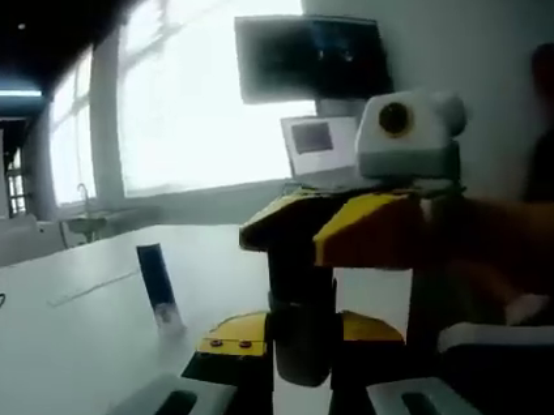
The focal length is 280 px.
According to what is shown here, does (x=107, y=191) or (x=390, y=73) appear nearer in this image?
(x=390, y=73)

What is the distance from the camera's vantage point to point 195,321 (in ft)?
1.16

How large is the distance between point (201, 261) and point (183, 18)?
1775 mm

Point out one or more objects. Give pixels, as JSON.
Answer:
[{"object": "white tabletop", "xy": [33, 347]}]

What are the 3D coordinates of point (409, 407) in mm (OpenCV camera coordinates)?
(32, 51, 50)

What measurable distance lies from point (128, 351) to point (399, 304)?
1.132 ft

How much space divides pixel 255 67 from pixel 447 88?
0.77 m

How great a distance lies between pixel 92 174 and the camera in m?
2.36

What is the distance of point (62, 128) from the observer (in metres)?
2.65

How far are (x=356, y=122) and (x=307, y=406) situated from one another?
1120 millimetres

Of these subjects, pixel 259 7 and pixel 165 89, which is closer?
pixel 259 7

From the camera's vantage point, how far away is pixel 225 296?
0.43 m

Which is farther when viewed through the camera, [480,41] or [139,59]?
[139,59]

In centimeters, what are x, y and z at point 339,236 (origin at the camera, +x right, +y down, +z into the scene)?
(2.0, 1.0, 8.8)

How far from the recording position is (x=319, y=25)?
2.942 ft

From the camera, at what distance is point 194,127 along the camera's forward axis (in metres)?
1.62

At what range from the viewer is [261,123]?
54.97 inches

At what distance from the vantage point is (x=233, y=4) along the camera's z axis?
1.35 m
